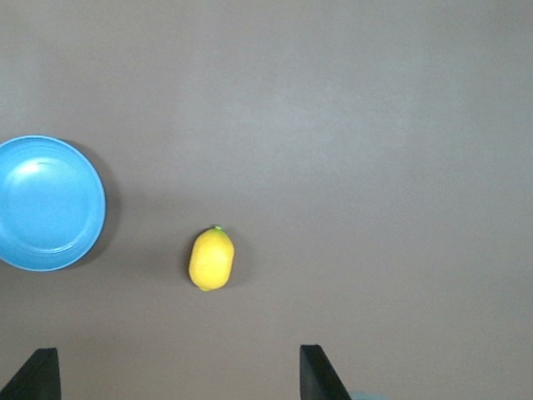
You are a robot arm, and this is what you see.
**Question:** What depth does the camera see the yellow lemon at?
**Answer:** The camera is 55.3 centimetres from the yellow lemon.

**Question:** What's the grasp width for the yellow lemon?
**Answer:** Something like 5.9 centimetres.

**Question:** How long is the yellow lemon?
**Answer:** Best guess, 9.2 centimetres.

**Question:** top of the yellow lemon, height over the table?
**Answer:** Its top is 6.6 centimetres up.

